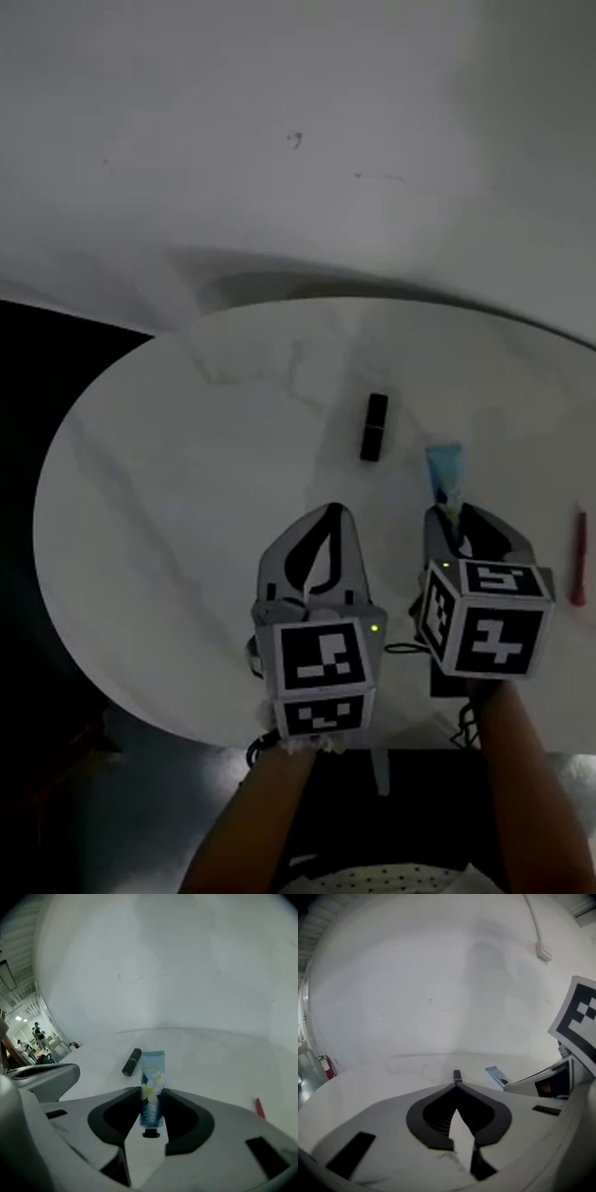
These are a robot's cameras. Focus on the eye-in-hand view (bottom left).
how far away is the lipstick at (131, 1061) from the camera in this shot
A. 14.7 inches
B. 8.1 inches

B

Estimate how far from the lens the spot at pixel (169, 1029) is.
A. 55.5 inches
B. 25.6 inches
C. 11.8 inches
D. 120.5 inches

C

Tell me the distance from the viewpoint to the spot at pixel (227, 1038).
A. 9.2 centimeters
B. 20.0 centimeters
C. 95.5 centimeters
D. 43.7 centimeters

B

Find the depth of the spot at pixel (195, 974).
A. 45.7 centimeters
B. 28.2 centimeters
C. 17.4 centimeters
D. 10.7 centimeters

C

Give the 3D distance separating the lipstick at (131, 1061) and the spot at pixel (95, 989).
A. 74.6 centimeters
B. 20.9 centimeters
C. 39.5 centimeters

C

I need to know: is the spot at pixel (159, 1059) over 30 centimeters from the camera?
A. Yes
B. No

B

